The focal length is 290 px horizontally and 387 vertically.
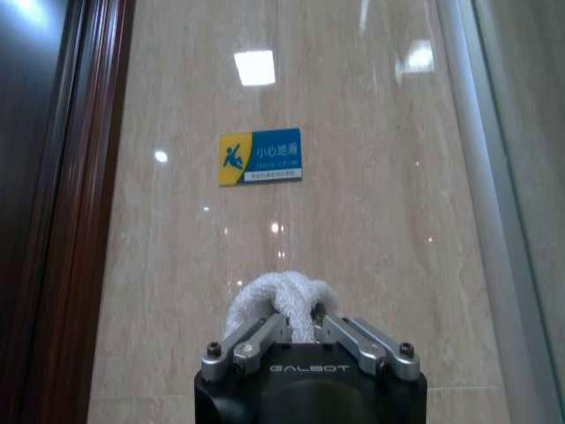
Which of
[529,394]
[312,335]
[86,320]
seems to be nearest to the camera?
[312,335]

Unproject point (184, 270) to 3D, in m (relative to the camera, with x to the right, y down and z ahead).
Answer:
(-0.134, 0.054, 0.375)

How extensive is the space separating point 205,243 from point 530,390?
0.379 m

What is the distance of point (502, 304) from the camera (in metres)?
0.323

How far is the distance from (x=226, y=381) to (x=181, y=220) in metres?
0.304

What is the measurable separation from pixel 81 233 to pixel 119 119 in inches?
5.43

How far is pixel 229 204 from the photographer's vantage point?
0.392m

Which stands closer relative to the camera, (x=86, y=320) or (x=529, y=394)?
(x=529, y=394)

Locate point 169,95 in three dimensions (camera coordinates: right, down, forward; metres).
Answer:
(-0.183, -0.137, 0.443)

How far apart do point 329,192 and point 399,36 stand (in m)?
0.218

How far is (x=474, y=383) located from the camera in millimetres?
318

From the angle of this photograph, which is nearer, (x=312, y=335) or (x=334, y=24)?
(x=312, y=335)

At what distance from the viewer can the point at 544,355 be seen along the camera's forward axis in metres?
0.293

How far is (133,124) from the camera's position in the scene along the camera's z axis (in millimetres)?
435

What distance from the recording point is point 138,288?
0.374 meters

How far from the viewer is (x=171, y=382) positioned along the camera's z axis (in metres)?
0.343

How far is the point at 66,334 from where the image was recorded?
1.150 ft

